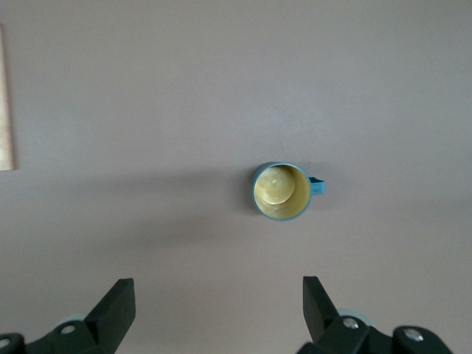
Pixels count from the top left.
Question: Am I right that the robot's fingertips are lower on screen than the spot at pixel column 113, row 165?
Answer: yes

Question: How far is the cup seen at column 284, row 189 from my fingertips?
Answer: 341 millimetres

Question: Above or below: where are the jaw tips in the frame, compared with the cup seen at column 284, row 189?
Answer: below

